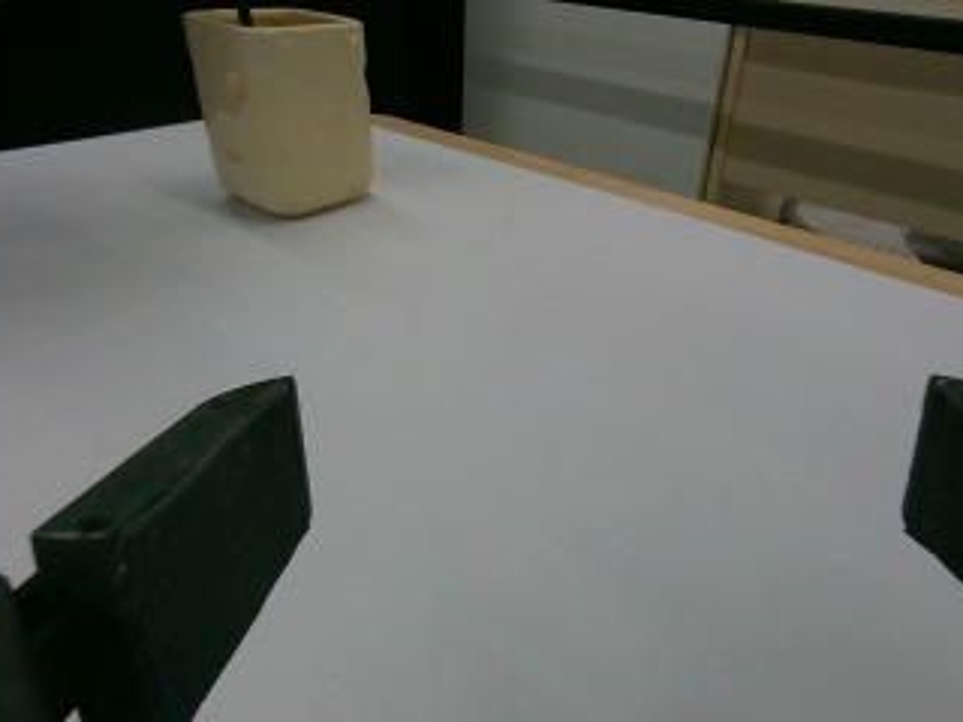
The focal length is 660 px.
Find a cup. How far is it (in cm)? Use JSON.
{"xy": [278, 67], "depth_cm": 35.8}
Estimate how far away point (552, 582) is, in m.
0.190
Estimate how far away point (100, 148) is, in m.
0.512
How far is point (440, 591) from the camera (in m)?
0.186
